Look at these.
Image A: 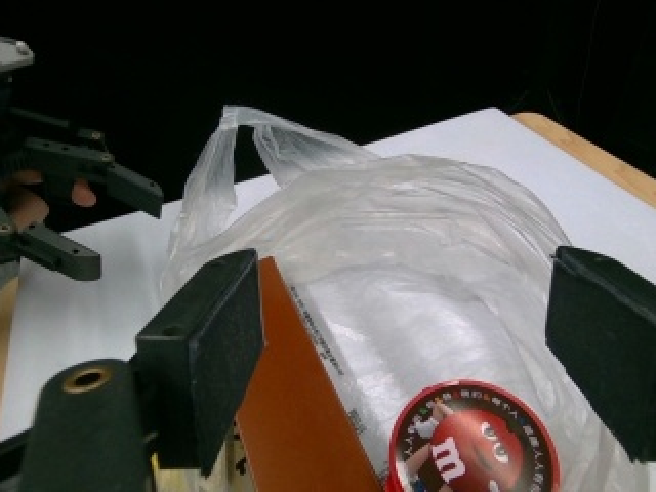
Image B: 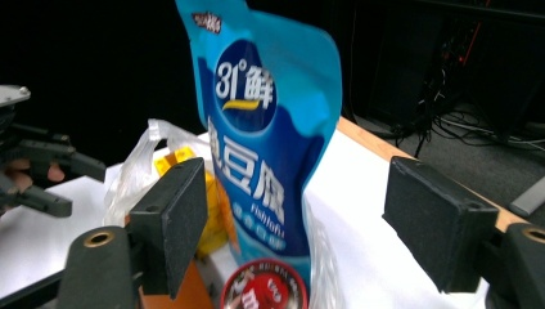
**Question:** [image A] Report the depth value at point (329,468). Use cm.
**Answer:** About 18.6 cm.

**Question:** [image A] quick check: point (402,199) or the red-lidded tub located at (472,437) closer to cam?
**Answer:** Going with the red-lidded tub located at (472,437).

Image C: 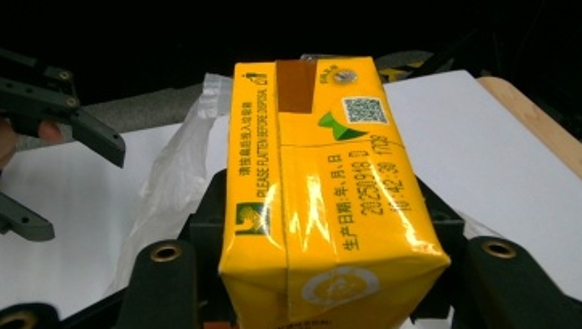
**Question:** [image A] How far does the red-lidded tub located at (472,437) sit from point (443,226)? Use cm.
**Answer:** 13.3 cm

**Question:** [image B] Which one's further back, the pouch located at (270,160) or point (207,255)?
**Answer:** point (207,255)

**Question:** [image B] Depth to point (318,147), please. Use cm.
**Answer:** It's roughly 14.8 cm from the lens.

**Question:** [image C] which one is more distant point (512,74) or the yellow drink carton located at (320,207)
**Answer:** I think point (512,74).

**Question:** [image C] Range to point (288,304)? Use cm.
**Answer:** 7.2 cm, roughly.

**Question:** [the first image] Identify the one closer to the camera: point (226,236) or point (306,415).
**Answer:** I'd say point (306,415).

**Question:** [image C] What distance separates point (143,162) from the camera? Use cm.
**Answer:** 32.1 cm, roughly.

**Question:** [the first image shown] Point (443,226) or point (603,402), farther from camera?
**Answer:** point (443,226)

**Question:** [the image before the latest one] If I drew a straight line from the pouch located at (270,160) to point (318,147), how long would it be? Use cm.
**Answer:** About 5.0 cm, straight-line.

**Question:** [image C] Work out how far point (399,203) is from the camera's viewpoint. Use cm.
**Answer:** I'd estimate 7.0 cm.

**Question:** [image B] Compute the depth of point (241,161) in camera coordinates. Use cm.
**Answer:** Estimated at 22.0 cm.

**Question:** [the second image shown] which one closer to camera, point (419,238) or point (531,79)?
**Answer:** Point (419,238) is closest.

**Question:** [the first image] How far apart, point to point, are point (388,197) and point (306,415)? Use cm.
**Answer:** I get 13.3 cm.

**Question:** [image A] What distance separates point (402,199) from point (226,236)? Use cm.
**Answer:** The distance is about 11.5 cm.

